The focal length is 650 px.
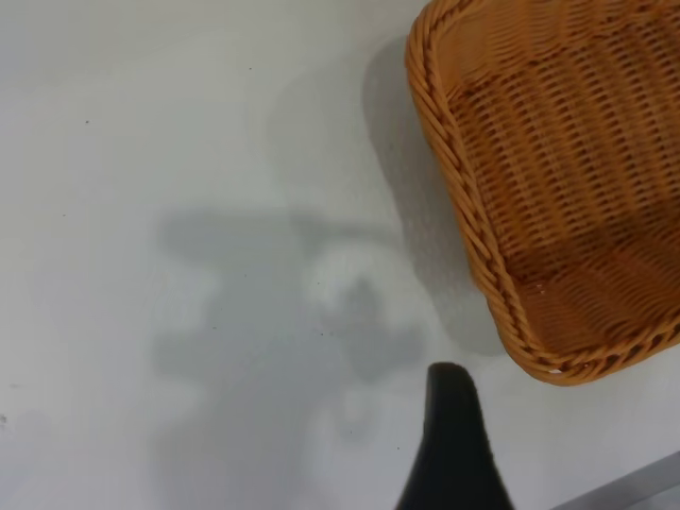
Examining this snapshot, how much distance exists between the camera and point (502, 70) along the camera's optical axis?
15.19 inches

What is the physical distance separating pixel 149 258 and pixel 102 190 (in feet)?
0.154

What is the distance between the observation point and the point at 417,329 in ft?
1.317

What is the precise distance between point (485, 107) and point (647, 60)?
0.341 ft

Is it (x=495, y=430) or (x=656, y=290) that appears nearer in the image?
(x=656, y=290)

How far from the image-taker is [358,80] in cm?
39.4

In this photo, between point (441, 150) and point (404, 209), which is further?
point (404, 209)

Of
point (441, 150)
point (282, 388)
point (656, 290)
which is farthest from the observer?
point (282, 388)

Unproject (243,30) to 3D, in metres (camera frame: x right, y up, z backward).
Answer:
(-0.061, 0.137, -0.385)

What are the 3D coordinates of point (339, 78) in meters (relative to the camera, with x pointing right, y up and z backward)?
(-0.005, 0.111, -0.393)

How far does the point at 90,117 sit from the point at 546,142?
0.875 ft

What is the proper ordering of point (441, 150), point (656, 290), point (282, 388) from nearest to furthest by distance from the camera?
point (441, 150), point (656, 290), point (282, 388)

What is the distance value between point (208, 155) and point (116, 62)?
0.073 metres

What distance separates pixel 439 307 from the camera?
403 mm

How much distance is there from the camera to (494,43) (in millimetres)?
361

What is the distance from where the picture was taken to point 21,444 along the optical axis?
1.230 ft

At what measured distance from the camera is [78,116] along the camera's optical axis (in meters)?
0.375

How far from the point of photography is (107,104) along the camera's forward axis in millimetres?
377

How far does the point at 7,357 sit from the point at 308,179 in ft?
0.655

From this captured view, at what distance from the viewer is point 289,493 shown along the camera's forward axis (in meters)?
0.393

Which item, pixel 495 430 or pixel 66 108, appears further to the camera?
pixel 495 430

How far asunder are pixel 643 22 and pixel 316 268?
9.73 inches

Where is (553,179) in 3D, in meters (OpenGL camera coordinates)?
(0.123, 0.050, -0.392)
